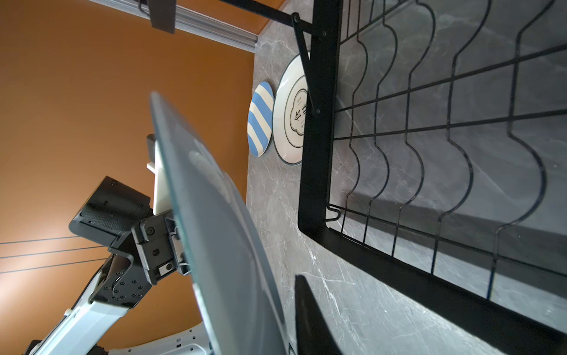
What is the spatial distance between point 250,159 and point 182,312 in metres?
0.575

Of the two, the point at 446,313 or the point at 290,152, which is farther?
the point at 290,152

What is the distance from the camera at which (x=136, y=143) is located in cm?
61.5

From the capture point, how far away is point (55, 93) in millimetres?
531

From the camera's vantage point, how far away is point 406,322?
0.719 ft

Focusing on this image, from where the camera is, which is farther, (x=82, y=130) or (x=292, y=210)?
(x=82, y=130)

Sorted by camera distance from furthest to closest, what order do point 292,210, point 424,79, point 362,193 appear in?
point 292,210, point 362,193, point 424,79

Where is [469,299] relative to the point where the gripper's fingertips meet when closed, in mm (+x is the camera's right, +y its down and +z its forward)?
(142, 37, 53)

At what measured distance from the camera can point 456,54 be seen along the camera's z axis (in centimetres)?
17.6

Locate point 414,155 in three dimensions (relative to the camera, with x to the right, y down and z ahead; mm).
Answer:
(145, -17, 209)

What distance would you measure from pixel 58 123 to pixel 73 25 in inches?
9.80

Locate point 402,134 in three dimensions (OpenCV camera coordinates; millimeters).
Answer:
(138, -40, 219)

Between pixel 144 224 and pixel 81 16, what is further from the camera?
pixel 81 16

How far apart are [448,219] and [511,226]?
3.9cm

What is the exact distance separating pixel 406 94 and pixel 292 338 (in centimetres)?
46.7

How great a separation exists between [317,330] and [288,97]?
44.4 cm

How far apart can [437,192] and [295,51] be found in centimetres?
38.7

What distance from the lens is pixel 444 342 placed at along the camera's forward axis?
0.619ft

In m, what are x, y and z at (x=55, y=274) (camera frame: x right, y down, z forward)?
(-0.624, 0.266, 0.560)

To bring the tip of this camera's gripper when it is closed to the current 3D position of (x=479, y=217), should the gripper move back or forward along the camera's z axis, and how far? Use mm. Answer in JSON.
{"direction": "forward", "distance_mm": 71}

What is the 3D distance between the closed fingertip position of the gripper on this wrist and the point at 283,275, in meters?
0.407

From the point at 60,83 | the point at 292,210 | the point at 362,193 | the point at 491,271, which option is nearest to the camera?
the point at 491,271

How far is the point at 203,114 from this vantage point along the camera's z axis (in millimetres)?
683

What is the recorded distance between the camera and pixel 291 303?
43.1 cm

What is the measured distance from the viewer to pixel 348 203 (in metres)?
0.295

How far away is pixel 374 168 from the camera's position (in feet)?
0.834

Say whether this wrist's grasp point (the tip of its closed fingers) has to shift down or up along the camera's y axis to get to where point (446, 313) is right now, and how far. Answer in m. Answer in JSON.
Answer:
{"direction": "down", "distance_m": 0.036}
